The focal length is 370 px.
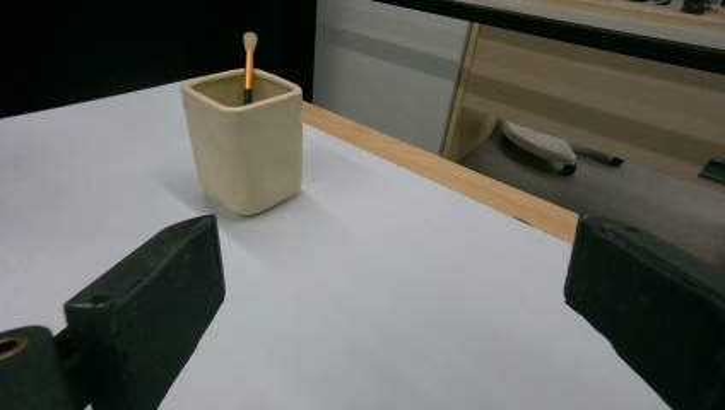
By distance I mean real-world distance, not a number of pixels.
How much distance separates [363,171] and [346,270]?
6.19 inches

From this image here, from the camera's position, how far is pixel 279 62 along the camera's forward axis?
5.034 feet

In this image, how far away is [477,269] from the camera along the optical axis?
31.3 centimetres

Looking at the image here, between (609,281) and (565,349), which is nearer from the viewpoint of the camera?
(609,281)

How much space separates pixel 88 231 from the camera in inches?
12.13

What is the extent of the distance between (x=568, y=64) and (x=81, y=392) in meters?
1.409

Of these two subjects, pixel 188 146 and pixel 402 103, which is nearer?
pixel 188 146

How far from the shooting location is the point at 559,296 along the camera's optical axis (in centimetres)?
29.4

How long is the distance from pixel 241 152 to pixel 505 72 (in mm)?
1267

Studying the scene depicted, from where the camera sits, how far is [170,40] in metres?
1.145

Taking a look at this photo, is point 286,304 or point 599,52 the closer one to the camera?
point 286,304

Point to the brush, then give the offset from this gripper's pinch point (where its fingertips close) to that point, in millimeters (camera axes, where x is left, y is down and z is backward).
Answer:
(248, 65), offset (111, -132, -221)

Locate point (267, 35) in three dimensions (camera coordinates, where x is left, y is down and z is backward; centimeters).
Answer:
(35.6, -64.2, -139.9)

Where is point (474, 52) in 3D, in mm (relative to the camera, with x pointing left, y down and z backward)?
(-412, -558, -1354)

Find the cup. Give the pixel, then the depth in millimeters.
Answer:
[243, 139], 288 millimeters

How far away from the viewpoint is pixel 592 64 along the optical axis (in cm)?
113.5

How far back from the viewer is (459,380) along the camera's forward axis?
231 mm

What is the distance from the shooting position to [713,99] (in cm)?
99.4

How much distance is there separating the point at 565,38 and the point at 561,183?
3.146 feet
